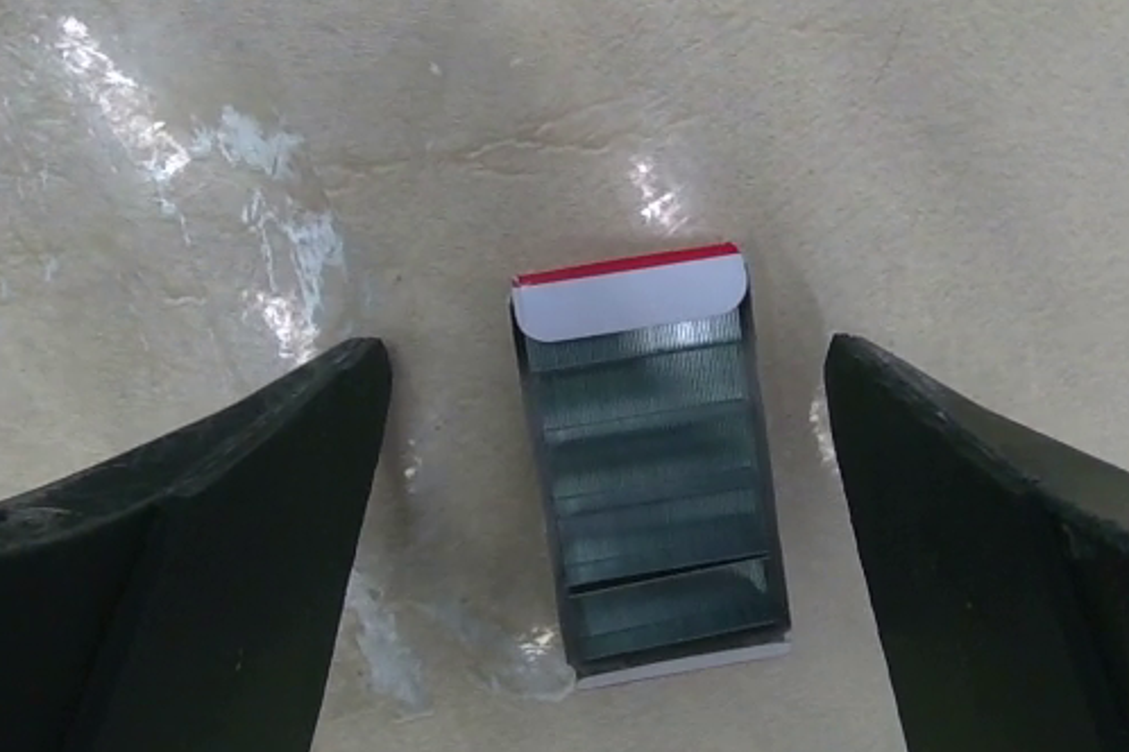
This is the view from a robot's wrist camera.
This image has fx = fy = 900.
Query: need width of the small open box
Result: The real width of the small open box is roughly 39 mm.
Query: The small open box is how far from the camera?
Result: The z-distance from the camera to the small open box is 151 mm.
Query: longest dimension the small open box
Result: The overall length of the small open box works out to 72 mm.
